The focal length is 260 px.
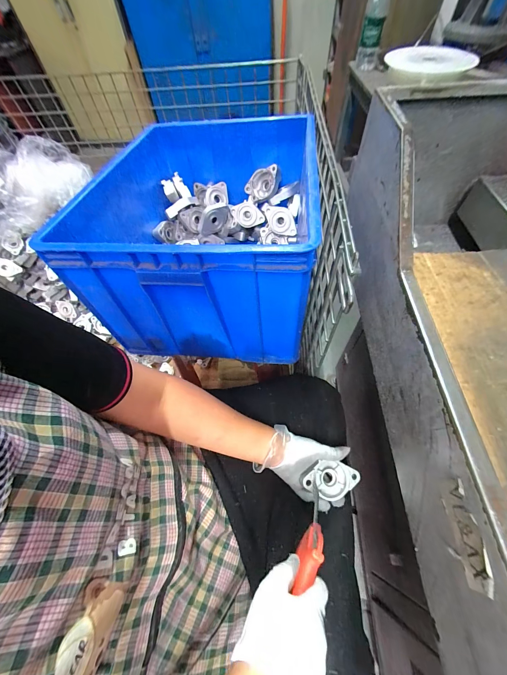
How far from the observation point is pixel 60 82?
0.904m

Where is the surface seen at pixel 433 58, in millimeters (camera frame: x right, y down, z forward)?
(709, -1100, 1018)

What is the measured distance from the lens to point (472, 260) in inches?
14.72

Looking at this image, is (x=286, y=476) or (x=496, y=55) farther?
(x=496, y=55)

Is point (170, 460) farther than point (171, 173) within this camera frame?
No

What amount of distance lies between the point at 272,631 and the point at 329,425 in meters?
0.296

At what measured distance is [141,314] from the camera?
18.87 inches

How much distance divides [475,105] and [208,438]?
71.7 centimetres

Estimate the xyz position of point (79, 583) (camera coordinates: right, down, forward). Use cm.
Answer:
(-13.3, 18.8, 19.8)

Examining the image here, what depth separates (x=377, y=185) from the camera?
41.5 centimetres

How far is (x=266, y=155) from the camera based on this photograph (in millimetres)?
694

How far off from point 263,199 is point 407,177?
17.71 inches

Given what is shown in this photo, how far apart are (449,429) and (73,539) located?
329mm

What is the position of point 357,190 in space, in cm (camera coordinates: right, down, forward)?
(21.1, -29.8, 52.4)

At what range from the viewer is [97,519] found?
217 millimetres

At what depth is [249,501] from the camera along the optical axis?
422 mm

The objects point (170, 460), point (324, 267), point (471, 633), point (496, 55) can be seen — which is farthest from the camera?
point (496, 55)

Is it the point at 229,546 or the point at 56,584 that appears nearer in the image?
the point at 56,584

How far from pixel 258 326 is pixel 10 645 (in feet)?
1.352

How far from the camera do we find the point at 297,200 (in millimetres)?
719

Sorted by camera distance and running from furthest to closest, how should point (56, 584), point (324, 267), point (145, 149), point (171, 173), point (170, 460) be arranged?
point (171, 173)
point (145, 149)
point (324, 267)
point (170, 460)
point (56, 584)

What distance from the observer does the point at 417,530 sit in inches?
11.56

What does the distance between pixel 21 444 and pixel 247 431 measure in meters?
0.295
